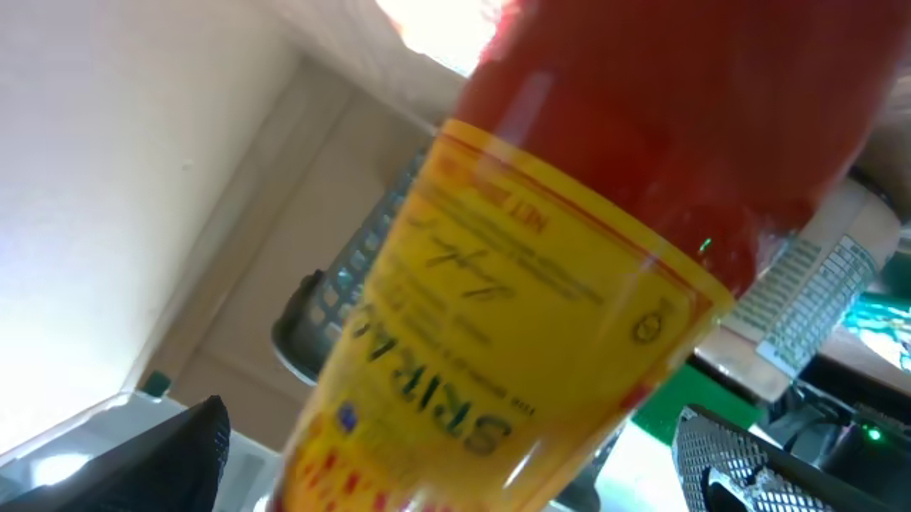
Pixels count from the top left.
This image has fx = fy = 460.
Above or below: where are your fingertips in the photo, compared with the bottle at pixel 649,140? The fingertips appear below the bottle at pixel 649,140 in the photo.
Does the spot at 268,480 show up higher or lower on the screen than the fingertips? In the photo, the spot at 268,480 appears lower than the fingertips.
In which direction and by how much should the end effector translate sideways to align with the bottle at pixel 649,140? Close to 0.025 meters right.
